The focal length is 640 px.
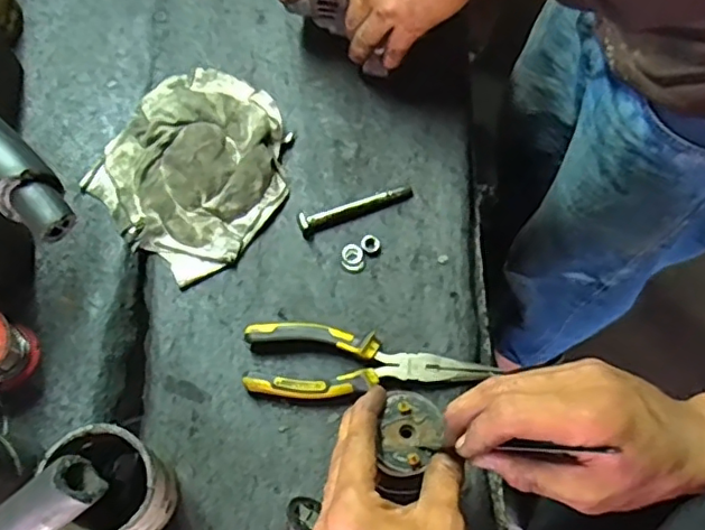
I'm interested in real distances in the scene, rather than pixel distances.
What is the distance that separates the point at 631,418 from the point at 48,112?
1.705 ft

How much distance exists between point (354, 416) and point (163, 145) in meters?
0.292

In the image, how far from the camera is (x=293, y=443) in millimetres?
483

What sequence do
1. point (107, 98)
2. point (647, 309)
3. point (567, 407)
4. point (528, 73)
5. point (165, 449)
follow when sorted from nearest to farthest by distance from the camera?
point (567, 407)
point (165, 449)
point (107, 98)
point (528, 73)
point (647, 309)

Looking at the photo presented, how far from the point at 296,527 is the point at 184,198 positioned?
0.272 m

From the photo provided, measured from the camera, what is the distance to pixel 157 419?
0.485m

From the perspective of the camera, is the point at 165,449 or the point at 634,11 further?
the point at 165,449

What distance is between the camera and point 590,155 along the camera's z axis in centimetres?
70.3

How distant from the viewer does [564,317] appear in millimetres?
1039

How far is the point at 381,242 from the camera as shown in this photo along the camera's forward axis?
54.4cm

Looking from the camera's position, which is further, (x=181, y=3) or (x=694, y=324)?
(x=694, y=324)

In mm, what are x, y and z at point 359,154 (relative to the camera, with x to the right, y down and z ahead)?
(5, -99, 575)

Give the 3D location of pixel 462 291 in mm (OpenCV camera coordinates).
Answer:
(90, 23, 531)

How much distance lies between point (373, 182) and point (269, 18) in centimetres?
19.4

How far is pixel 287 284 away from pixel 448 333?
13.9cm

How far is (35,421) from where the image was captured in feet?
1.530

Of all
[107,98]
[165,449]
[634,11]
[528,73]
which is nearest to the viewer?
[634,11]

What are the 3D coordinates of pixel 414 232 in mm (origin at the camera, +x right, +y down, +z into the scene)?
(52, -27, 549)

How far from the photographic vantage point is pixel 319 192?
1.841ft

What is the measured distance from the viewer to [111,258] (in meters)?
0.517

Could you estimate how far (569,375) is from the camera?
349 millimetres

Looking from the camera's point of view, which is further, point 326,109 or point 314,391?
point 326,109

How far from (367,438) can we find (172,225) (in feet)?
0.811
